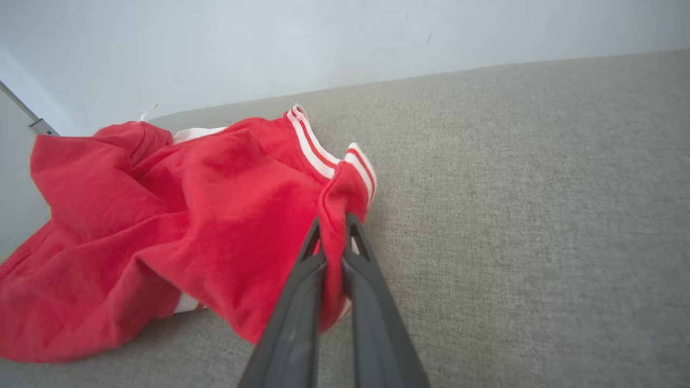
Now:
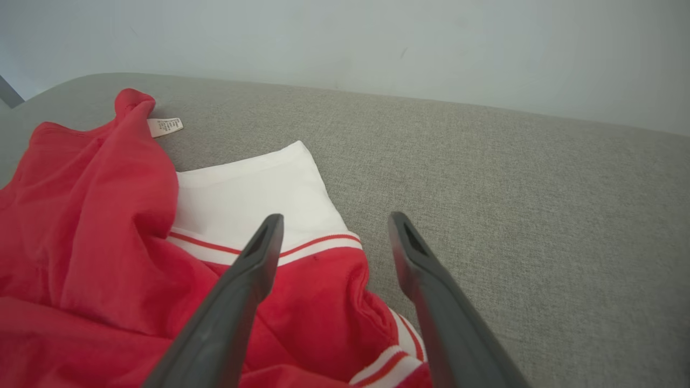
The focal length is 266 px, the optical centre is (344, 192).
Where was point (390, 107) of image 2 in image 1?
[433, 78]
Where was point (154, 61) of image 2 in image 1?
[200, 103]
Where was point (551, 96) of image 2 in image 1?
[593, 46]
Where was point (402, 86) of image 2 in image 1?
[434, 72]
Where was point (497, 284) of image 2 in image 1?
[611, 188]
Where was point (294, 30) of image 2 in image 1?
[321, 44]
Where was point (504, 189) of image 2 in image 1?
[582, 111]
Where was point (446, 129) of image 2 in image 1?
[498, 80]
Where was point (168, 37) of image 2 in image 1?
[211, 79]
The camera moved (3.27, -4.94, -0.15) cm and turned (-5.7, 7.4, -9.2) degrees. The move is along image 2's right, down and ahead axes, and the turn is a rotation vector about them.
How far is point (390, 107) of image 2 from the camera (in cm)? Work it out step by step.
Same point in image 1: (433, 78)
Lens distortion: small
Corrected for the turn = (433, 78) rotated by (5.7, -7.4, 9.2) degrees = (418, 64)
Shift in y = 64 - 107 = -43 px
Pixels from centre = 64 - 192 = -128 px
Depth = (focal length × move down - pixels from centre × move ahead) / shift = (266 × (-4.94) - (-128) × (-0.15)) / (-43) = (-1314.04 - 19.2) / (-43) = -1333.24 / (-43) = 31.0 cm
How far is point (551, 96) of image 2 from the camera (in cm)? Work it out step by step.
Same point in image 1: (593, 46)
Lens distortion: too large to triangulate
Estimated depth ≈ 41.0 cm
